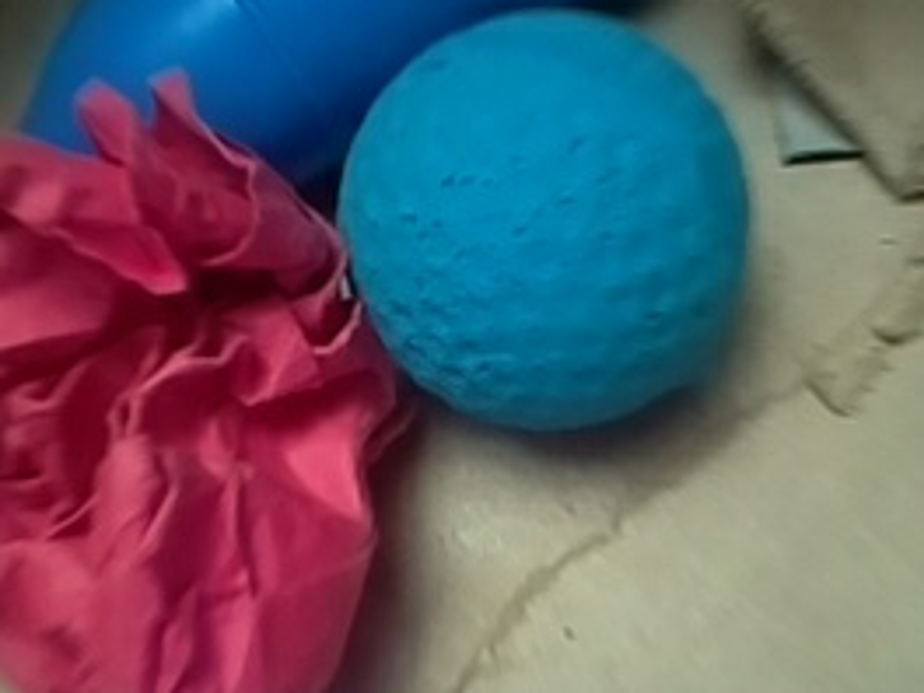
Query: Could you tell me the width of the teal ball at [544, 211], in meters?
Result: 0.037
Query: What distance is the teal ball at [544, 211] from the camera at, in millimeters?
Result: 101
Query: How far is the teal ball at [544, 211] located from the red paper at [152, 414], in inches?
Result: 1.6
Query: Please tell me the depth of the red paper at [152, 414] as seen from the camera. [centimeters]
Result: 10.6
